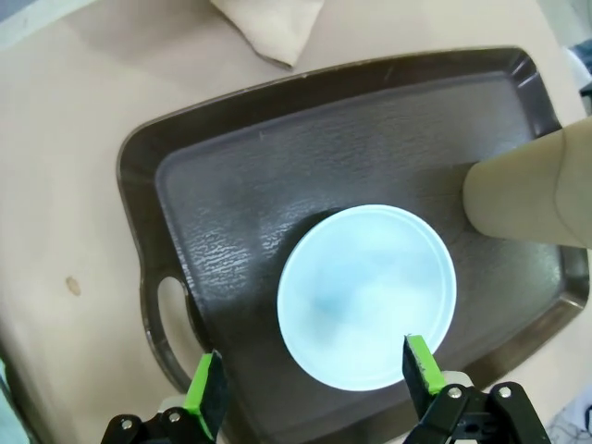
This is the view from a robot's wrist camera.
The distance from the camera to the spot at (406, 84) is 25.9 centimetres.
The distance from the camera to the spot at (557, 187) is 14.6 centimetres.
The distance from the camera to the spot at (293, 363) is 23.6 centimetres.
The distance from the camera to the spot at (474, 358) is 27.5 centimetres.
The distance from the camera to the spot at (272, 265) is 23.0 centimetres.
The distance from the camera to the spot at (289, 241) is 23.3 centimetres.
